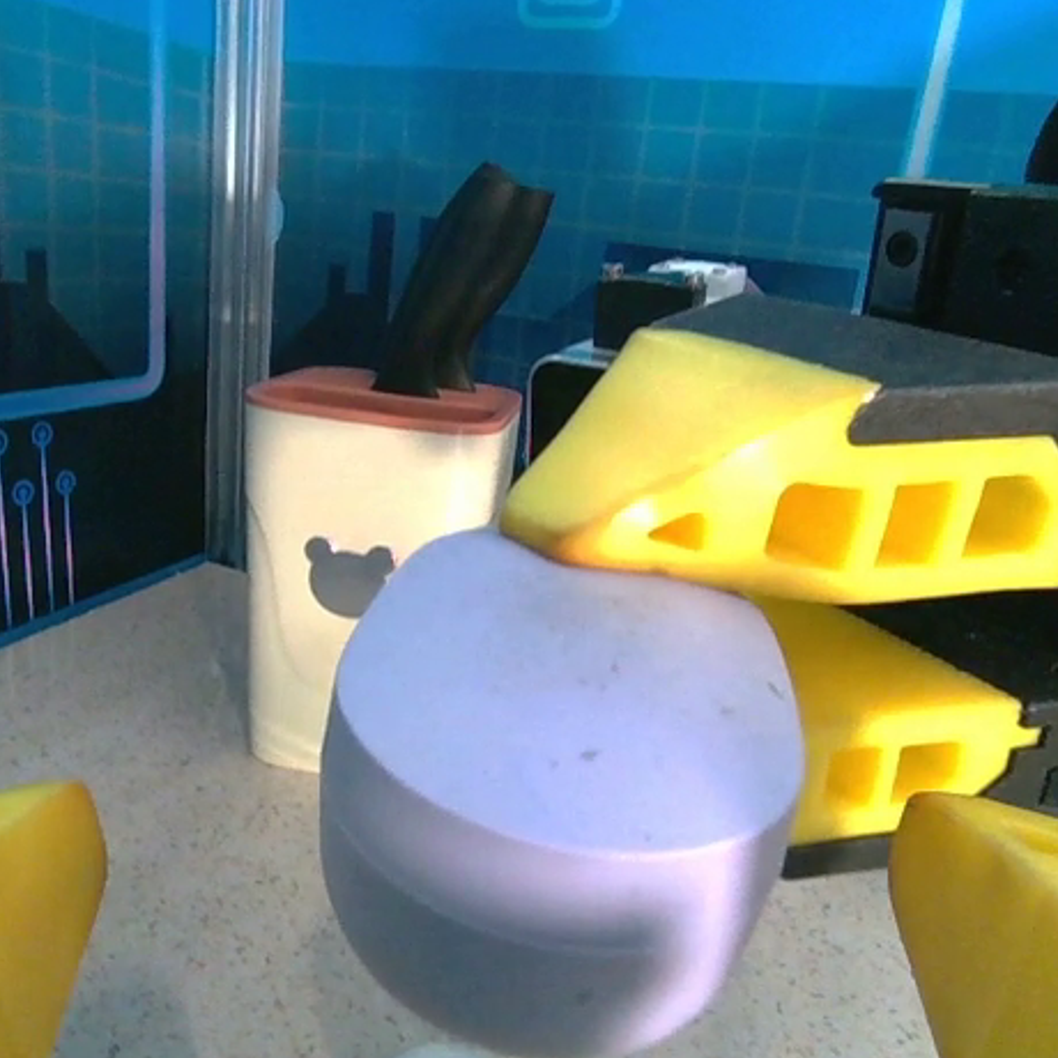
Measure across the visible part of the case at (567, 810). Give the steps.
Real span ≈ 3.7 cm
Endpoints: (326, 742), (779, 871)
Span in pixels = √((779 - 326)² + (871 - 742)²) = 471 px
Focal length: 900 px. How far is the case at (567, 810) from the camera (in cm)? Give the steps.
Depth = focal length · real span / span in pixels = 900 · 3.7 / 471 = 7.1 cm
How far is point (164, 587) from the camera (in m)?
0.705
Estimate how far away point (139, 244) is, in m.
0.671
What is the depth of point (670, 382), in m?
0.102
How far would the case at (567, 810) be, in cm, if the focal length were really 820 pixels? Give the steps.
Depth = focal length · real span / span in pixels = 820 · 3.7 / 471 = 6.4 cm
